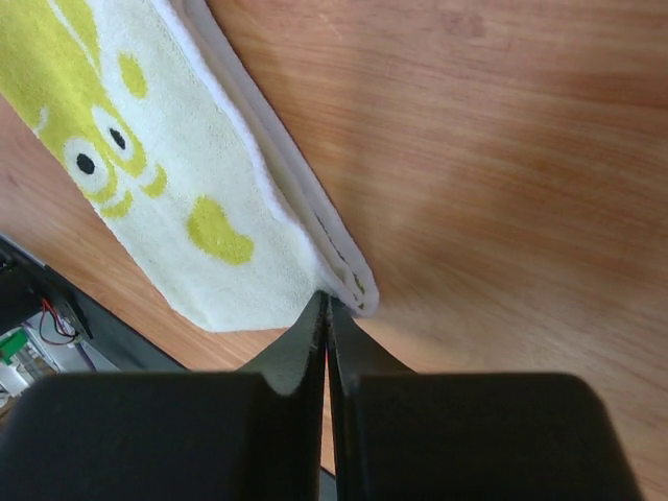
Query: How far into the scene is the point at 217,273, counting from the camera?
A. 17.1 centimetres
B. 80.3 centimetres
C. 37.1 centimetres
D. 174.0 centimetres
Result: A.
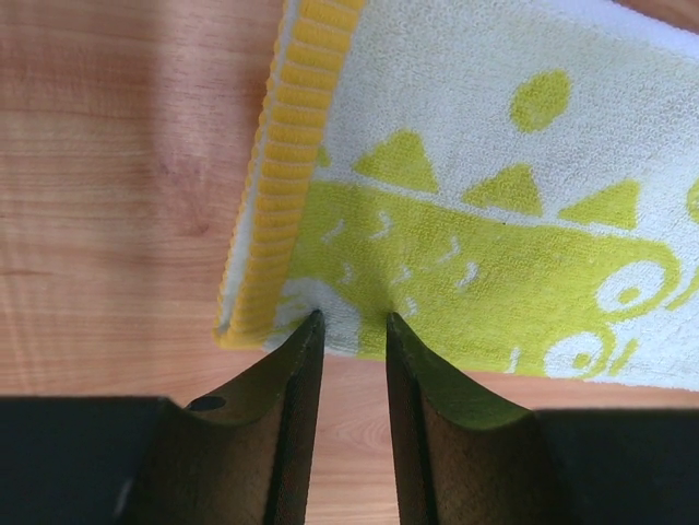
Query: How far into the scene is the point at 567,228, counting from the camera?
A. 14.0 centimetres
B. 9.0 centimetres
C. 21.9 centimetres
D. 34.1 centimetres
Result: A.
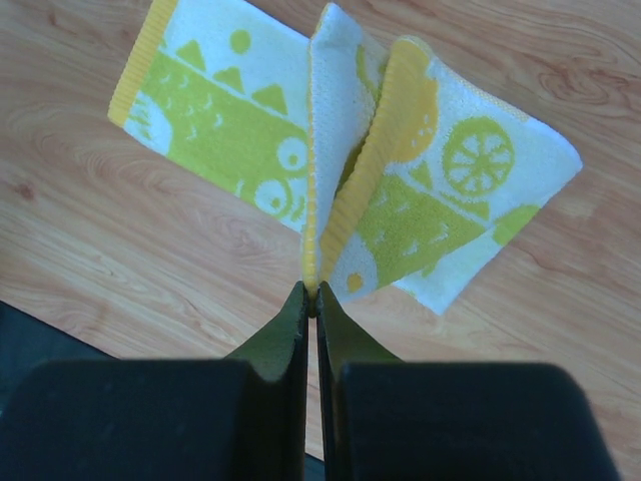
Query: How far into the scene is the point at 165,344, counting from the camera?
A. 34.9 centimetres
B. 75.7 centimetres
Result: A.
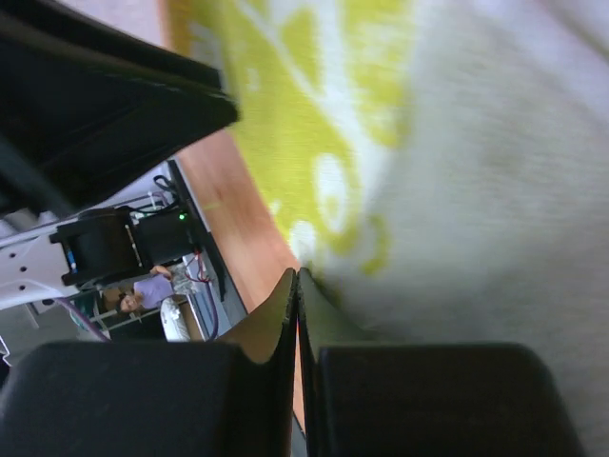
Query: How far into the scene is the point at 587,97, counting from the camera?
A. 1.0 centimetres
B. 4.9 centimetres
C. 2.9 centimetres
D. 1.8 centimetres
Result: B.
